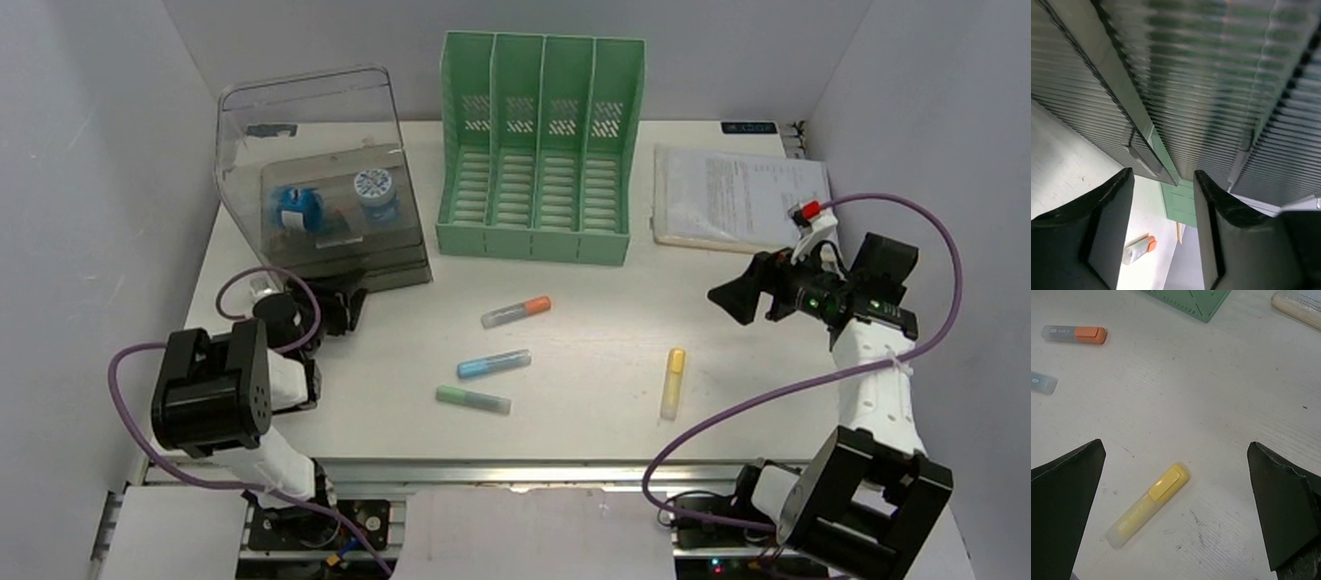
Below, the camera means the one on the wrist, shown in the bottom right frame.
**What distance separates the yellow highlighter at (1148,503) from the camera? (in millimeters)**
The camera is 297 mm from the yellow highlighter at (1148,503).

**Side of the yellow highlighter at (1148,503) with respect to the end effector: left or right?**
Going by the photo, left.

